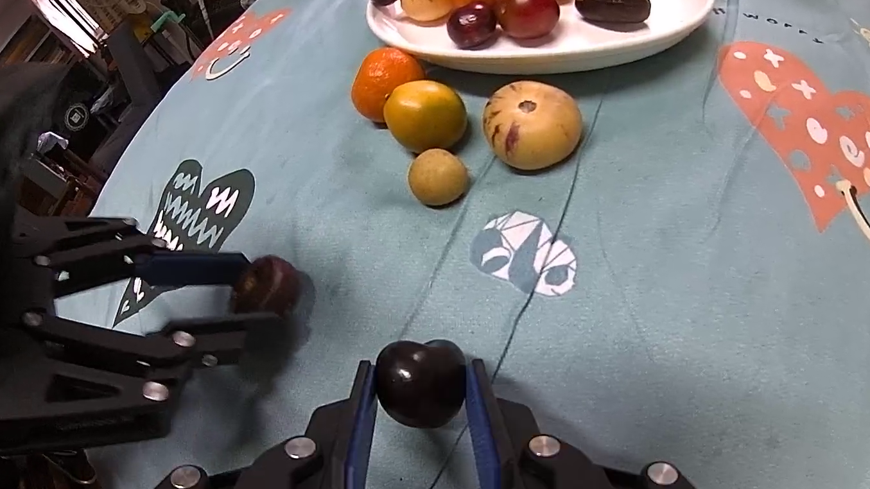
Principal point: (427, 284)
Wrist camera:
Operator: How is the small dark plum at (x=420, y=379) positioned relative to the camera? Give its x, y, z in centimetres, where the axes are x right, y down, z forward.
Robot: (-0.1, 3.1, 11.4)
